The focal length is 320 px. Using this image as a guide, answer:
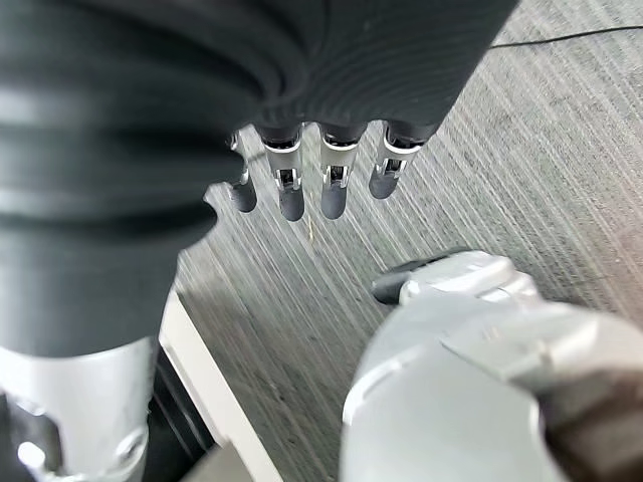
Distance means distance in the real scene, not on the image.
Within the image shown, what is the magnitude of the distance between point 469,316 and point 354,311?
0.421 m

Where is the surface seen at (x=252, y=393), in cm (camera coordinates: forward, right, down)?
(74.0, -12.2, 31.4)

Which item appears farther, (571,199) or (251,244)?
(251,244)

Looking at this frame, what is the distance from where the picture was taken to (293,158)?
0.143 m

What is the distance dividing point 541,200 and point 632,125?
17.8 cm

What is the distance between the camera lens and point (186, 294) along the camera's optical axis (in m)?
0.763

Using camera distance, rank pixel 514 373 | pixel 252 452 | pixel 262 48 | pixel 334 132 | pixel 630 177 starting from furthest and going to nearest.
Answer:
pixel 252 452, pixel 630 177, pixel 514 373, pixel 334 132, pixel 262 48

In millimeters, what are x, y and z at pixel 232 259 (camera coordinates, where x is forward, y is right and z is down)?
(722, -166, 4)

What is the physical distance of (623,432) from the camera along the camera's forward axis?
16.5 cm

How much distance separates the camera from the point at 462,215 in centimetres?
58.7

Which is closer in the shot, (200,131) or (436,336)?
(200,131)

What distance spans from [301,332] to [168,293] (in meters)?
0.641

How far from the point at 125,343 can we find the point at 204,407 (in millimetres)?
644

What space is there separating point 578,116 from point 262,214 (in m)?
0.593

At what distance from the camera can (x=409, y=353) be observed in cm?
21.4

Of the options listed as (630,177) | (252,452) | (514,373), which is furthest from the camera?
(252,452)

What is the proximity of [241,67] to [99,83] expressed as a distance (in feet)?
0.073

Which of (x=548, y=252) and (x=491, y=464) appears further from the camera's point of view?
(x=548, y=252)

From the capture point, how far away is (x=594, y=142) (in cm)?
52.5

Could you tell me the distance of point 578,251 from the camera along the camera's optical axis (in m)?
0.544

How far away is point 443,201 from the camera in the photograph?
59.3cm

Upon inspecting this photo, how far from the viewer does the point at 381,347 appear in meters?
0.247

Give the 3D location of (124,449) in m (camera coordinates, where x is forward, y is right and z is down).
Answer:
(0.073, -0.042, 0.044)
